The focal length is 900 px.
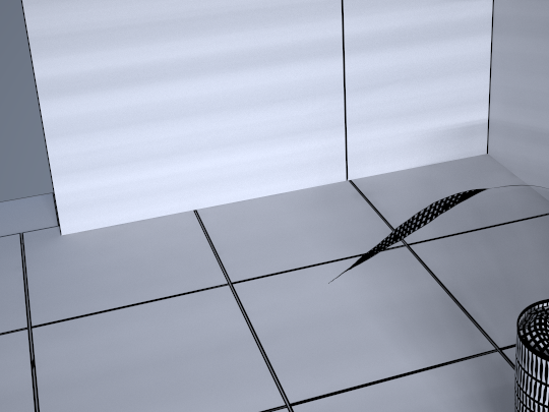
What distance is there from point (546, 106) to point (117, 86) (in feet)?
4.85

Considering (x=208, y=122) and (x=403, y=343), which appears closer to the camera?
(x=403, y=343)

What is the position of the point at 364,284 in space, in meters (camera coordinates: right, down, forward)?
(0.28, 0.24, 2.79)

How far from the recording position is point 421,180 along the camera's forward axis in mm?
3391

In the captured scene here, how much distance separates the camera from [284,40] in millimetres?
3098

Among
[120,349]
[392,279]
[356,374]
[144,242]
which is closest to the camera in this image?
[356,374]

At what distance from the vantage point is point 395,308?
8.75 feet

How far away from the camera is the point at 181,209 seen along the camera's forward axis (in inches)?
129

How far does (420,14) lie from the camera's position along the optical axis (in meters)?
3.21

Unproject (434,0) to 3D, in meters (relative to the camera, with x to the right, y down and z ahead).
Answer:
(0.58, -0.75, 3.20)

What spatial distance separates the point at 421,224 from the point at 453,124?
187 cm

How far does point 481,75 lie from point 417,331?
1254mm

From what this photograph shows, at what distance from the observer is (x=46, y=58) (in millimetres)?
2892

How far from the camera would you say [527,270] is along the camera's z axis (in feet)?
9.20

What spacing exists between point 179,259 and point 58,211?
0.48 metres

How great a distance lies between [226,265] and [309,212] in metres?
0.43

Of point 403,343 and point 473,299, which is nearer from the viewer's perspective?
point 403,343

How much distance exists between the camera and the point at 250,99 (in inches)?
124

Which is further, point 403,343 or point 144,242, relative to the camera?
point 144,242

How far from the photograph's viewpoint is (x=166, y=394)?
2.40m

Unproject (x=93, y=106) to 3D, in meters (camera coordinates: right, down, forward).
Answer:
(-0.60, -0.33, 3.01)

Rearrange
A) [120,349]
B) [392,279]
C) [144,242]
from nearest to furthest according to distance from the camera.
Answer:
[120,349] < [392,279] < [144,242]

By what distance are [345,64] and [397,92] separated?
0.25 m
